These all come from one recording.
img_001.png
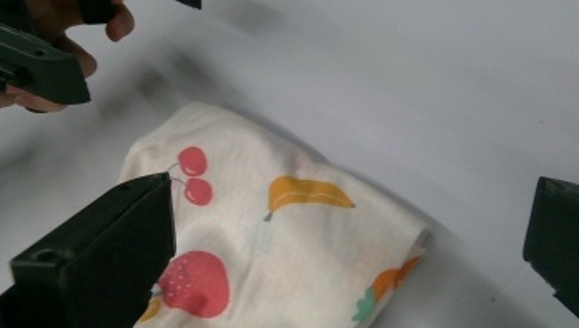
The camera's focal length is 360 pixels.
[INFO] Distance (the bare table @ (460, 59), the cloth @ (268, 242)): 130mm
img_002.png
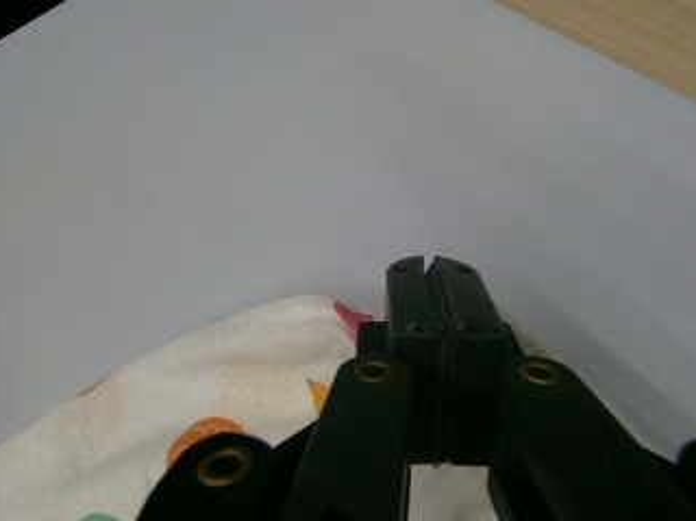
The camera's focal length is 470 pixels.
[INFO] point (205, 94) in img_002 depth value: 240mm
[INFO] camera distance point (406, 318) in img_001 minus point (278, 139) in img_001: -42mm
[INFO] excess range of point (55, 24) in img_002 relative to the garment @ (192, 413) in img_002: 146mm
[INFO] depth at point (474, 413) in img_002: 77mm
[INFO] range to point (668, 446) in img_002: 123mm
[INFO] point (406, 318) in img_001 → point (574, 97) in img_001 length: 115mm
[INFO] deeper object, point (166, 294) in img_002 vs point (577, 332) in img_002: point (166, 294) in img_002
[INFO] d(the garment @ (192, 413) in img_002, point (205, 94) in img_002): 158mm
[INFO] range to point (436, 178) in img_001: 154mm
